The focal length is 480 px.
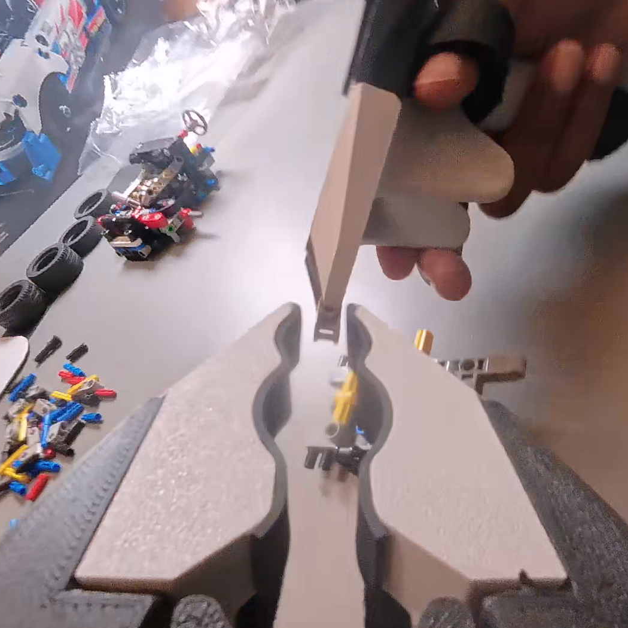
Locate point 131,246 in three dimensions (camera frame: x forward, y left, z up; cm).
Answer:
(38.6, 14.1, 4.9)

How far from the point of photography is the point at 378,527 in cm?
6.9

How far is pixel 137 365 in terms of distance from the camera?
0.31 metres

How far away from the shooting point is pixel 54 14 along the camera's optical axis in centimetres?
56.4

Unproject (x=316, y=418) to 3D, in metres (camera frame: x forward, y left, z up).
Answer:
(0.223, -0.002, -0.051)

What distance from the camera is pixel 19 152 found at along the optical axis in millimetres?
561

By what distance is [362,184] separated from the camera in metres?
0.14

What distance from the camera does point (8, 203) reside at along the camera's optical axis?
562 mm

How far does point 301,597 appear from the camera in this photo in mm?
173

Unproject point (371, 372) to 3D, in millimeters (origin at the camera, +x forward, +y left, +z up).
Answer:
(103, -13, -13)

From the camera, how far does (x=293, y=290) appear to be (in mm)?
290

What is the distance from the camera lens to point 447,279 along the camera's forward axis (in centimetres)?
17.8
